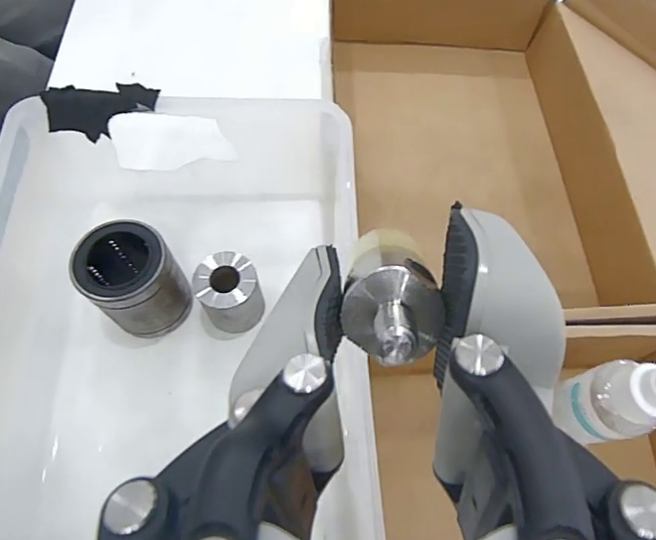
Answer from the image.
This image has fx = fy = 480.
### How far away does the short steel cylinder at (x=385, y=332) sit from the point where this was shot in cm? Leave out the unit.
10.6

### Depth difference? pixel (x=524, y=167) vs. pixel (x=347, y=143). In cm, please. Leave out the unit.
10.9

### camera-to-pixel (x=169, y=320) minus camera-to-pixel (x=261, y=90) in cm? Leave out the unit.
-10.4

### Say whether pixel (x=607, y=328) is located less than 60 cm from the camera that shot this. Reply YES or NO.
YES

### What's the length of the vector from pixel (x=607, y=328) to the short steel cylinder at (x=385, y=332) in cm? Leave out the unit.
23.3

